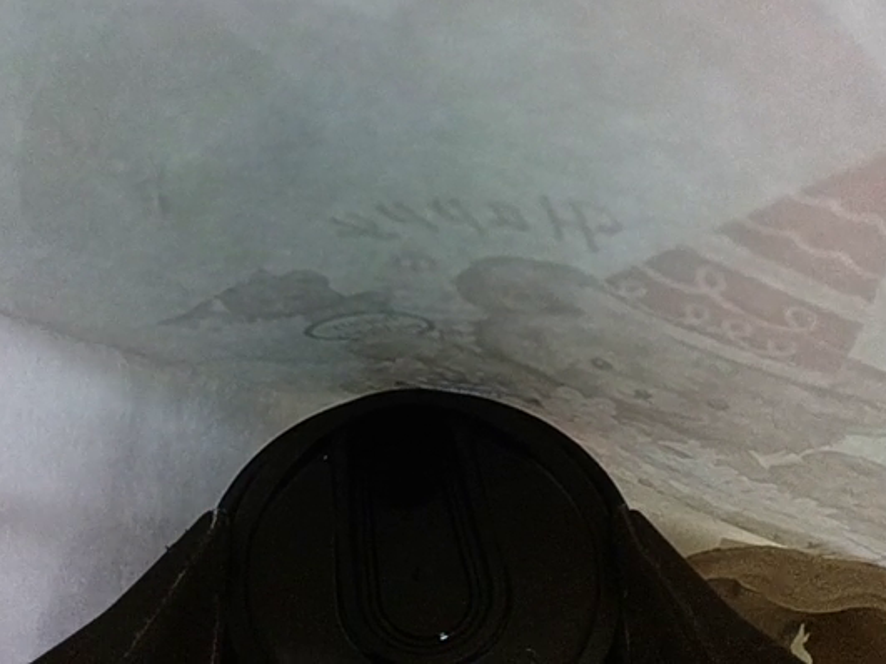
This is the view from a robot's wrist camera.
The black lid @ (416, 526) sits 9 mm from the gripper's fingertips.
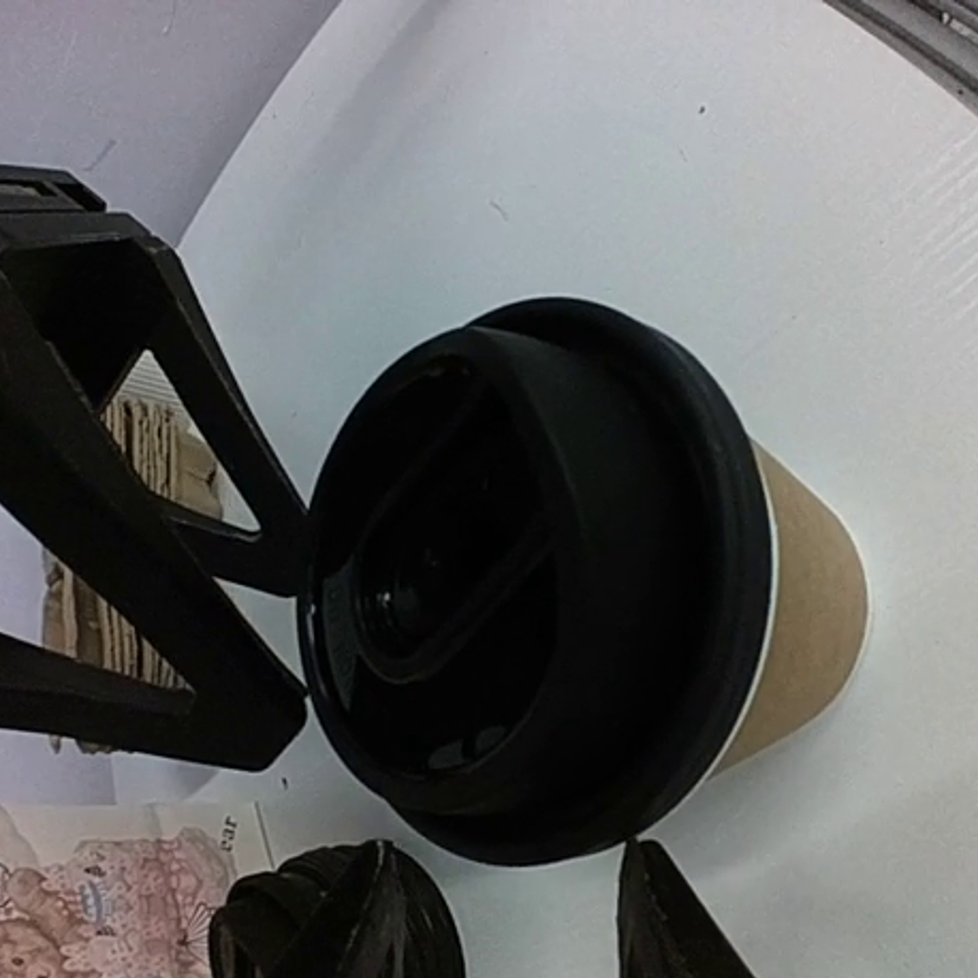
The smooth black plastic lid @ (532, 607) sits 39 mm from the gripper's fingertips.
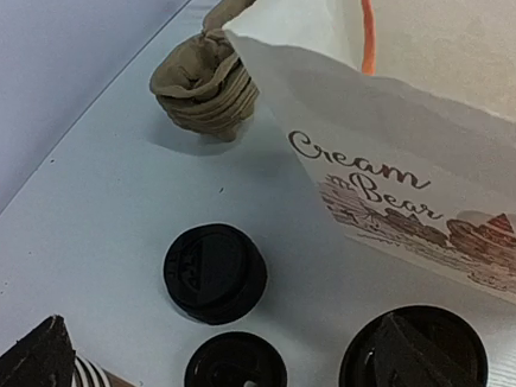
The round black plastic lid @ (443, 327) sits 168 mm from the gripper's fingertips.
